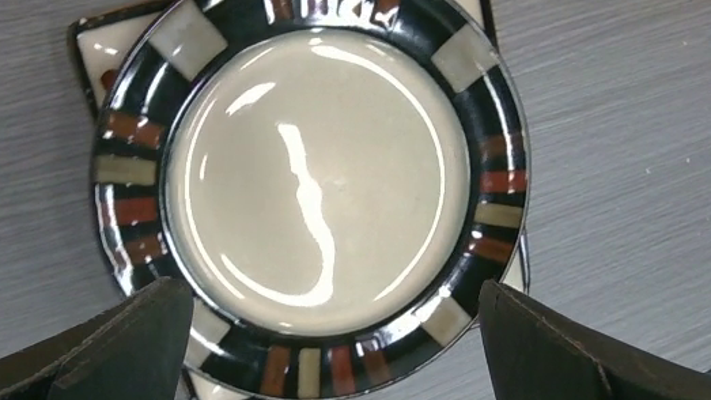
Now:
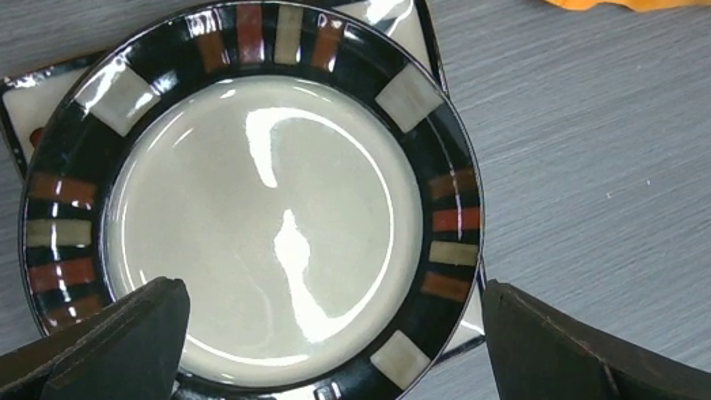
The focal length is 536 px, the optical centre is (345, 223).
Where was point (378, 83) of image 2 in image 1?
[435, 42]
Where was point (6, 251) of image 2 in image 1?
[70, 190]
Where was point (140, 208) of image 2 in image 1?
[202, 153]
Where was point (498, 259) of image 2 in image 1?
[537, 227]
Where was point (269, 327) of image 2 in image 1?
[318, 278]
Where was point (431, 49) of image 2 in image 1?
[486, 13]
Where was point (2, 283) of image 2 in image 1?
[64, 222]
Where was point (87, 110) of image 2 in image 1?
[160, 52]
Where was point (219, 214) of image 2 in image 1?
[276, 164]
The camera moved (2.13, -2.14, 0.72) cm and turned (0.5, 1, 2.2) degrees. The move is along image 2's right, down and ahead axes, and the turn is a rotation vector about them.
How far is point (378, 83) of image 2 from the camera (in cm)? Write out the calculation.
In image 1: (435, 42)
Lens distortion: small
Without the rotation = (435, 42) rotated by (-0.5, -1, -2.2) degrees = (418, 45)
Parallax in x = 418 - 378 = 40 px
Pixels from centre = 418 - 345 = 73 px
Depth = (focal length × move right - pixels from centre × move ahead) / parallax = (536 × 2.13 - 73 × 0.72) / 40 = (1141.68 - 52.56) / 40 = 1089.12 / 40 = 27.2 cm
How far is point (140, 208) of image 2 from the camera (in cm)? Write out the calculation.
In image 1: (202, 153)
Lens distortion: small
Without the rotation = (202, 153) rotated by (-0.5, -1, -2.2) degrees = (190, 163)
Parallax in x = 190 - 140 = 50 px
Pixels from centre = 190 - 345 = -155 px
Depth = (focal length × move right - pixels from centre × move ahead) / parallax = (536 × 2.13 - (-155) × 0.72) / 50 = (1141.68 - (-111.6)) / 50 = 1253.28 / 50 = 25.1 cm
